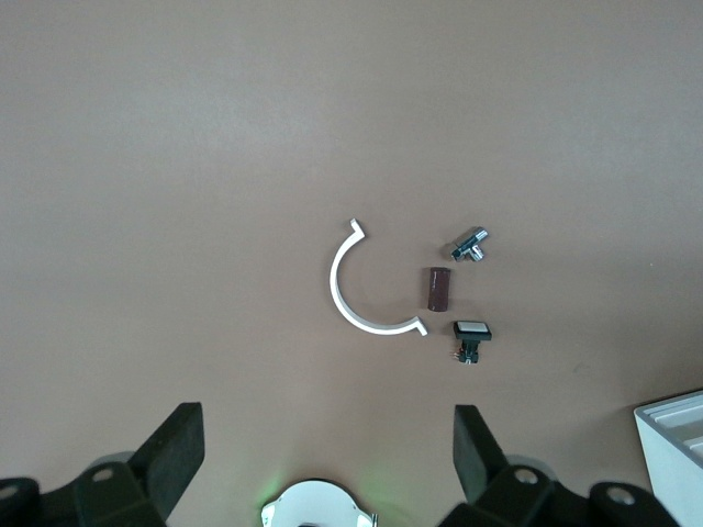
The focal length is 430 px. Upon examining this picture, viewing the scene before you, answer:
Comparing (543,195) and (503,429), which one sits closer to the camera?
(543,195)

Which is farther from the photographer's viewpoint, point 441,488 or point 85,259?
point 441,488

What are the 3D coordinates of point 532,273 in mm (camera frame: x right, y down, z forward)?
(261, 8, 625)

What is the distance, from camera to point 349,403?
2.245 ft

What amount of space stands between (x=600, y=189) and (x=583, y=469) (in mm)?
450

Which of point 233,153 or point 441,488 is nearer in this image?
point 233,153

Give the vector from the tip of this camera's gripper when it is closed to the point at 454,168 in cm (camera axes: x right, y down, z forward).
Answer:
(15.0, -20.3, 43.5)

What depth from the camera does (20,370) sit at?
701mm

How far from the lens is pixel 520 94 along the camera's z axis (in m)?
0.575

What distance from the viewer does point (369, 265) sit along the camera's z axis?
0.635 m

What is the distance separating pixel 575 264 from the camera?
24.37 inches

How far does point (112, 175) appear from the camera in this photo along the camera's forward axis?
2.050ft

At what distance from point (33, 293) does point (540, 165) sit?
31.38 inches

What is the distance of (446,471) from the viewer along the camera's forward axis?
702 mm

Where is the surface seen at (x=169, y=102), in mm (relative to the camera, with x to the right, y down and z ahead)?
(-263, -235, 599)

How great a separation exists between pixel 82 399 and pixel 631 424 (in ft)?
2.933

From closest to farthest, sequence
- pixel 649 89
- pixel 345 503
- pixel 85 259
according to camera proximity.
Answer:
pixel 649 89 → pixel 85 259 → pixel 345 503

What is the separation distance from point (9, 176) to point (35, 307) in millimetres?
206

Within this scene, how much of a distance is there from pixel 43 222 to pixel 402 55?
0.587 meters

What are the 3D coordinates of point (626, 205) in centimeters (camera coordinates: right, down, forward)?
(38.5, -8.8, 59.8)

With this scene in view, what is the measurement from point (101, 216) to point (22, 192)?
124 millimetres

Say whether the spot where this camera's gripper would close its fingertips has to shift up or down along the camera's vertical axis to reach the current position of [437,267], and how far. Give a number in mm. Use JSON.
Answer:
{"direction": "up", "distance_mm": 64}

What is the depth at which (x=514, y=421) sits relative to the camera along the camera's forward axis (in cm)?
67.6

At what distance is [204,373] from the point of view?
2.251 ft

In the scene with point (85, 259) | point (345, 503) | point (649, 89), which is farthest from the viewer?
point (345, 503)

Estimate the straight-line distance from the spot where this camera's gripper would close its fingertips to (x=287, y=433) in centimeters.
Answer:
58.6

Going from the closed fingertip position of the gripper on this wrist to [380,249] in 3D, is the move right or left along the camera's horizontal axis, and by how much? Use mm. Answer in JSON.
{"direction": "right", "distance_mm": 48}
